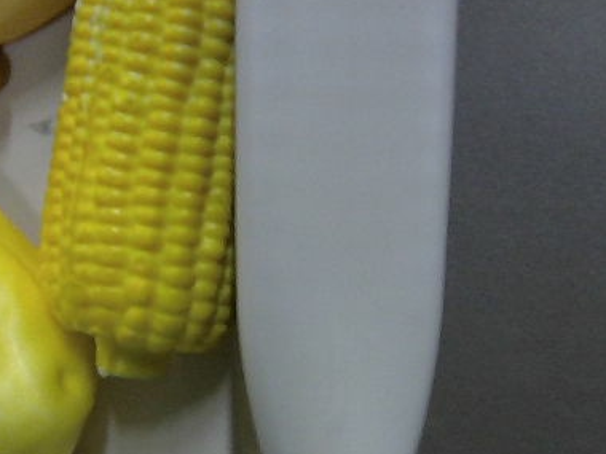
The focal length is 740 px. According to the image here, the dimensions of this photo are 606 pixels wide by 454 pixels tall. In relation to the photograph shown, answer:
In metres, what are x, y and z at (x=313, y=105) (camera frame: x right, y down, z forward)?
(0.002, -0.019, 0.116)

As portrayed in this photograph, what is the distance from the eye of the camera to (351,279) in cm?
11.7

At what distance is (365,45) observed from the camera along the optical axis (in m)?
0.116

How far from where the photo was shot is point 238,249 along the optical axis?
0.120m

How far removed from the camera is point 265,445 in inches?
4.76

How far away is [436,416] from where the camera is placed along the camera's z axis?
0.196m

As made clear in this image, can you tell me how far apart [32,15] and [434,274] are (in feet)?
0.482

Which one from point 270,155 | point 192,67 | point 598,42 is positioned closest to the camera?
point 270,155

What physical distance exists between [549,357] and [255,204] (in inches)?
4.24

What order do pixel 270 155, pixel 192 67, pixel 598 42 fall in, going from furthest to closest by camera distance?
pixel 598 42 > pixel 192 67 > pixel 270 155

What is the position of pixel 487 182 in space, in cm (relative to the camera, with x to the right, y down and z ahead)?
(4.8, -1.2, 19.7)

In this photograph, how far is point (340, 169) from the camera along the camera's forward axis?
0.116 metres

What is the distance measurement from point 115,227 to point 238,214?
0.048m

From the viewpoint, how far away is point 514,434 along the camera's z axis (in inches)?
7.48

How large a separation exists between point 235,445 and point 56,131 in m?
0.096

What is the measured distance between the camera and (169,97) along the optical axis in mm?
158

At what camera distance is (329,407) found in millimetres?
117

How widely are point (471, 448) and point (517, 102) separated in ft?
0.299

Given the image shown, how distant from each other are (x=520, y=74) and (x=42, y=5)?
130 mm

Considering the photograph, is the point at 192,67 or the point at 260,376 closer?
the point at 260,376

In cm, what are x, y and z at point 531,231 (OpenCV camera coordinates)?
(5.9, 0.1, 19.3)

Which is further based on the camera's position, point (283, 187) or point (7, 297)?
point (7, 297)

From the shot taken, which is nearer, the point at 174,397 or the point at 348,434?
the point at 348,434
